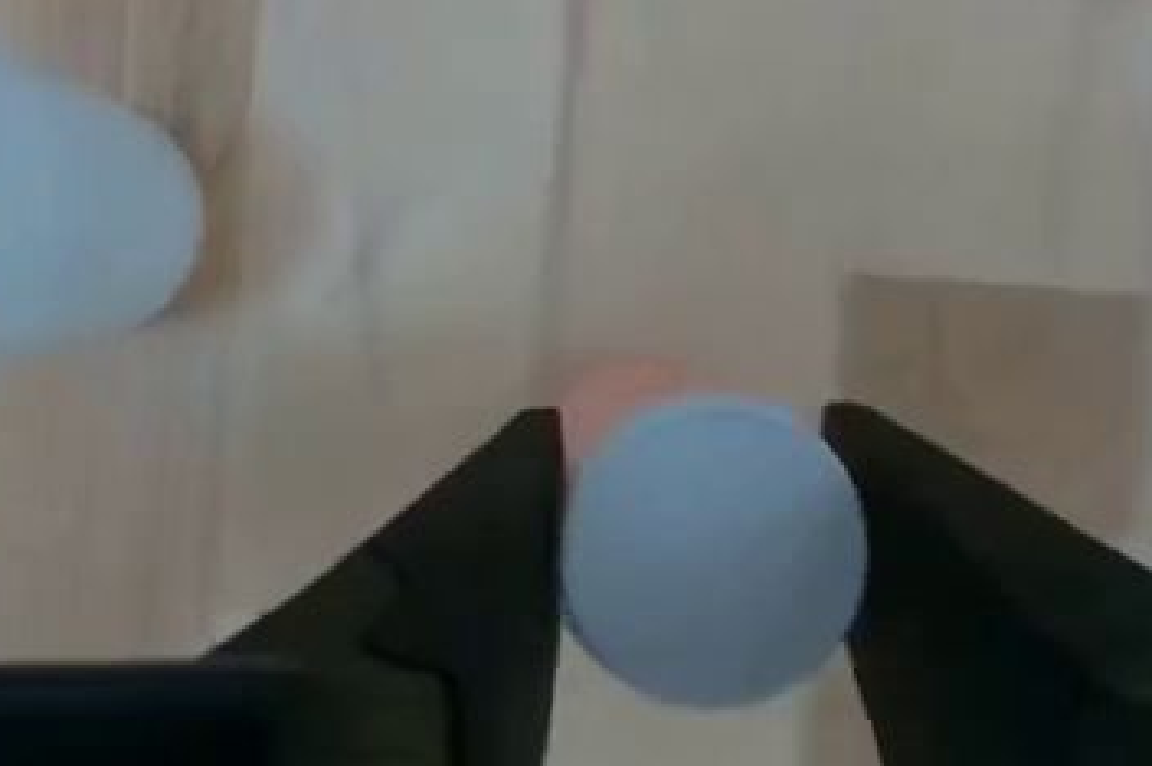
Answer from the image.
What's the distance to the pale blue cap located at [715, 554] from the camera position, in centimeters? ~8.7 cm
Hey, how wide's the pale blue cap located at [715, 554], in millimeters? ~25 mm
